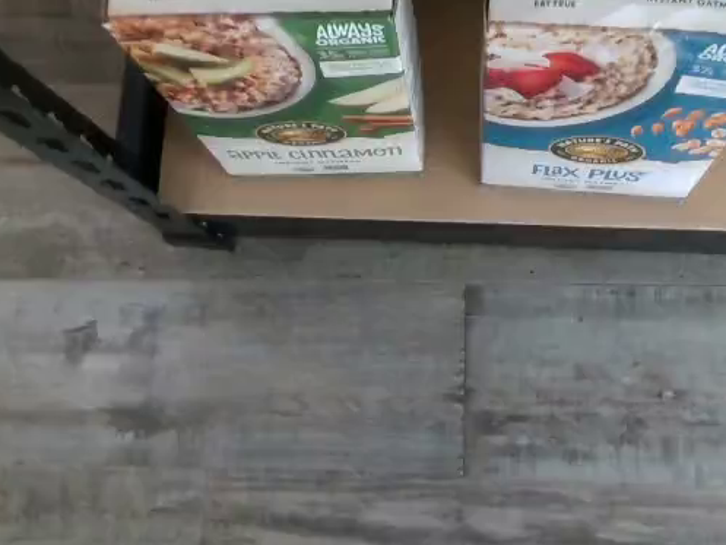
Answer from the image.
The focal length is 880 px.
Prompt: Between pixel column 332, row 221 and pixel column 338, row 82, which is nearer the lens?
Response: Pixel column 338, row 82.

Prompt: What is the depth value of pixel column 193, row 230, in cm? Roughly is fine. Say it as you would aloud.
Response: Sixty centimetres.

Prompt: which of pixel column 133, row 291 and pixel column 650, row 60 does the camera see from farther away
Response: Pixel column 133, row 291.

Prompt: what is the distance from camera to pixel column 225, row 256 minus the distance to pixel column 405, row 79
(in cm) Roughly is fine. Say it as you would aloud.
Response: Twenty-three centimetres.

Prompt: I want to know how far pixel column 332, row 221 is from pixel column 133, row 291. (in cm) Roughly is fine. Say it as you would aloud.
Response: Seventeen centimetres.

